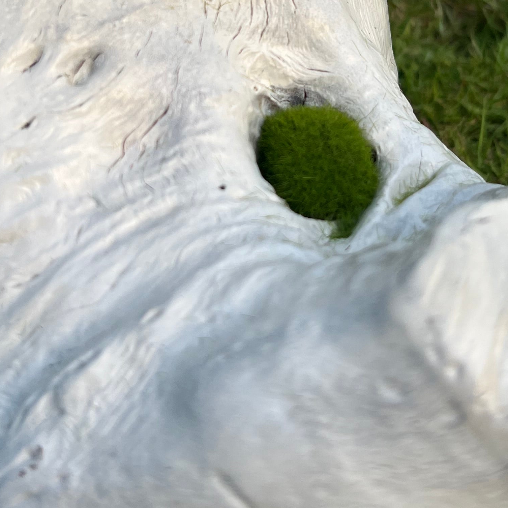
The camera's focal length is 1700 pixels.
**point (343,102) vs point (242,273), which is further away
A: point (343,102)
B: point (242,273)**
A

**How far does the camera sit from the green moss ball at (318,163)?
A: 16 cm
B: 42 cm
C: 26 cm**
B

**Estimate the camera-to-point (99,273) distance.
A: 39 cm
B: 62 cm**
A

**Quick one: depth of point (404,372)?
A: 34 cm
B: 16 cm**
A

